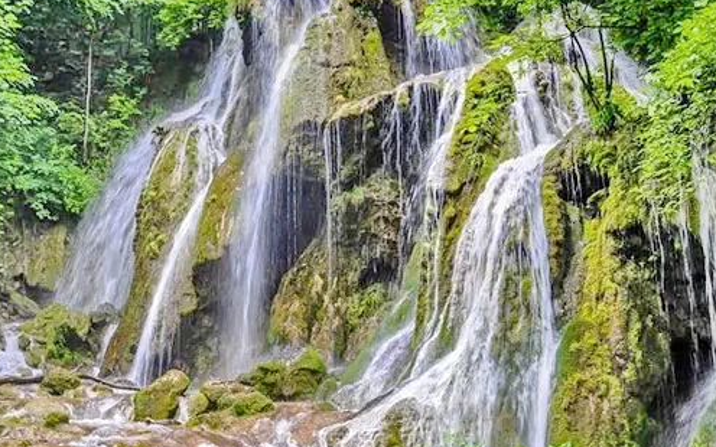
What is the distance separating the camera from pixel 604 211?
7.50 m

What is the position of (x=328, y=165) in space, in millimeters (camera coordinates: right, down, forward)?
(-531, -1047, 12857)

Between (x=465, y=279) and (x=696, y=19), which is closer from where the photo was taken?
(x=696, y=19)

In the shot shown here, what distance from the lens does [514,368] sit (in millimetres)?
7529

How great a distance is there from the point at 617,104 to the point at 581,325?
8.49 ft

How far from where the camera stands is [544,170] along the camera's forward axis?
28.3 ft

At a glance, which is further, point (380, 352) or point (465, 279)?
point (380, 352)

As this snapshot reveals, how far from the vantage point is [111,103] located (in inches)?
853

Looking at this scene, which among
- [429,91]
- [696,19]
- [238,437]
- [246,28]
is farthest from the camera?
[246,28]

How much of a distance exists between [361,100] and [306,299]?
372cm

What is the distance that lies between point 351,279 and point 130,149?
37.4 ft

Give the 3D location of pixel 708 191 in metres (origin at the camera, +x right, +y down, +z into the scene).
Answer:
(3.21, -0.30, 6.74)

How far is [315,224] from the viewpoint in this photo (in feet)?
43.2

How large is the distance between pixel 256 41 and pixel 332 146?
4.75 m

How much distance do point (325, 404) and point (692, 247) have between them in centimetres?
456

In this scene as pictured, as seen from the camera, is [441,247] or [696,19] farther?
[441,247]

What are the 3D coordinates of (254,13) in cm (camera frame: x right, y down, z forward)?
(-235, -478, 1620)

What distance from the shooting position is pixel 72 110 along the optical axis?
70.8 ft

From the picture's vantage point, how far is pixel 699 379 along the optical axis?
6720 millimetres

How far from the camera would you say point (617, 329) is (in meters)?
6.75

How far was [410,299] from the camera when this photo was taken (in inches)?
423

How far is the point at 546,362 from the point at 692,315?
1.43m

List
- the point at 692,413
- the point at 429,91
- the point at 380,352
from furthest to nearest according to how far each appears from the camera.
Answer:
the point at 429,91 > the point at 380,352 > the point at 692,413
